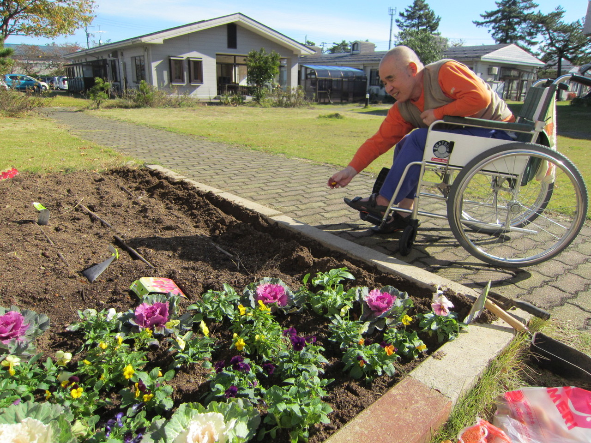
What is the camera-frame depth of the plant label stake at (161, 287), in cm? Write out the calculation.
Edges: (129, 288), (178, 287)
Actual size across the line of sight ≈ 25.5 cm
Size in pixels = sqrt((178 - 129)^2 + (288 - 287)^2) = 49 px
Focal length ≈ 420 px
Depth = focal length * actual size / size in pixels = 420 * 25.5 / 49 = 218.6 cm
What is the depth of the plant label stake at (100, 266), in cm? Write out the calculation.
Edges: (87, 278), (116, 249)
Actual size across the line of sight ≈ 24.3 cm
Size in pixels = sqrt((116 - 87)^2 + (278 - 249)^2) = 41 px
Depth = focal length * actual size / size in pixels = 420 * 24.3 / 41 = 248.9 cm
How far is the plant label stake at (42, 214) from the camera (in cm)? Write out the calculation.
Edges: (39, 202), (44, 225)
Actual size across the line of sight ≈ 17.6 cm
Size in pixels = sqrt((44 - 39)^2 + (225 - 202)^2) = 24 px
Depth = focal length * actual size / size in pixels = 420 * 17.6 / 24 = 308.0 cm
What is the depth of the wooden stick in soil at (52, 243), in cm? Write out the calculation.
Edges: (36, 222), (68, 266)
Actual size across the line of sight ≈ 36.4 cm
Size in pixels = sqrt((68 - 36)^2 + (266 - 222)^2) = 54 px
Depth = focal length * actual size / size in pixels = 420 * 36.4 / 54 = 283.1 cm
